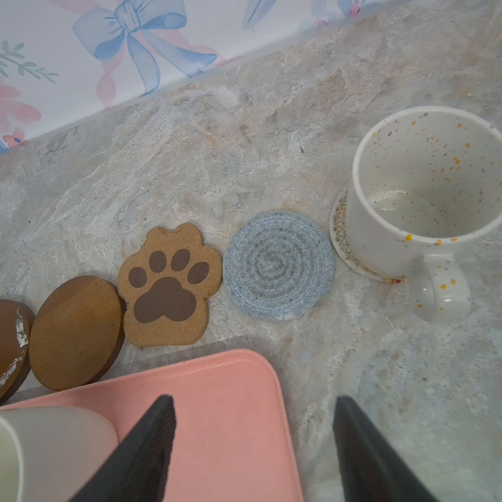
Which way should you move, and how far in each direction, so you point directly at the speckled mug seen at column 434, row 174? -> 14.6 centimeters right, then 3.8 centimeters up
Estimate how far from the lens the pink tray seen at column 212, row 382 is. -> approx. 25.1 centimeters
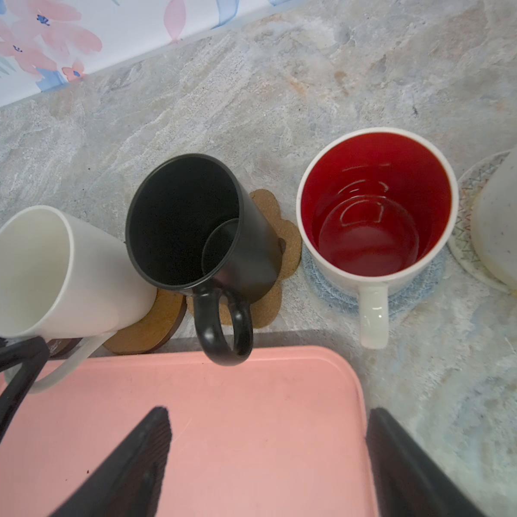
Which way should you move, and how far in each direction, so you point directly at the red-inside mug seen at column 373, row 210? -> 8.6 centimeters right, then 1.6 centimeters up
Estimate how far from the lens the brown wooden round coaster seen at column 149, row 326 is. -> approx. 27.0 centimeters
